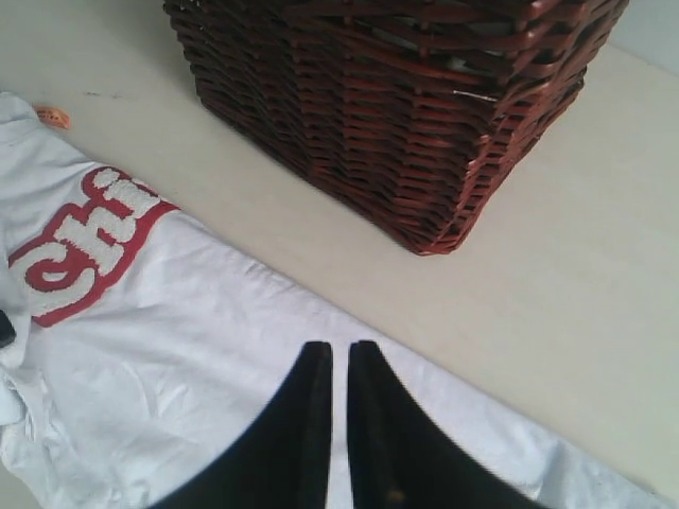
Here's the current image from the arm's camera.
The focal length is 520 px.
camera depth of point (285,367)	37.5 cm
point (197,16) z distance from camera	36.2 cm
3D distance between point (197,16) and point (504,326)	31.0 cm
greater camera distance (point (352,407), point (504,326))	Point (504,326)
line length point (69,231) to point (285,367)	20.1 cm
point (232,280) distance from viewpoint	40.4 cm
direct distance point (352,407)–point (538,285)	33.5 cm
